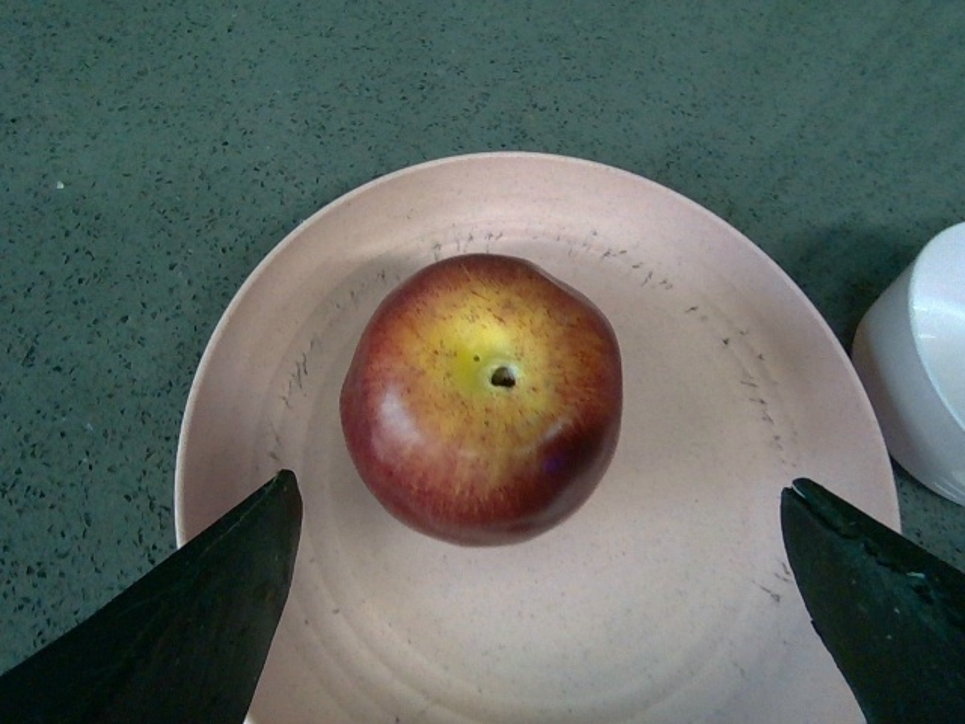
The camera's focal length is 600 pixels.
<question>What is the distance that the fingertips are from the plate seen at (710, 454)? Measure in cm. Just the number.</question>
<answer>13.3</answer>
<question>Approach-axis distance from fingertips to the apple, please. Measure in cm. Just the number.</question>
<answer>3.6</answer>
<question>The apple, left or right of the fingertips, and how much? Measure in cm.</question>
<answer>left: 0.8</answer>
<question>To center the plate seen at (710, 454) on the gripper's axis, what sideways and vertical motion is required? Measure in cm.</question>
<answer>right: 7.3 / down: 6.3</answer>
